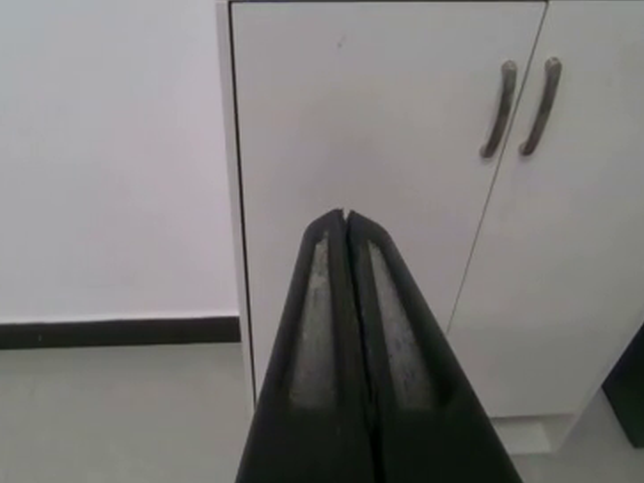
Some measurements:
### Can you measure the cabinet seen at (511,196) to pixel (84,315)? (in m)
approximately 0.796 m

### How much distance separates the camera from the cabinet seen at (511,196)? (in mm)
approximately 586 mm

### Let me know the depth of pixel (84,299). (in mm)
approximately 1019 mm

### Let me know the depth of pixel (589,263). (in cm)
approximately 66.9 cm

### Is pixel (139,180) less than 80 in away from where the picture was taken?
yes

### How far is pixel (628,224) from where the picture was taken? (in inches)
approximately 24.9 in

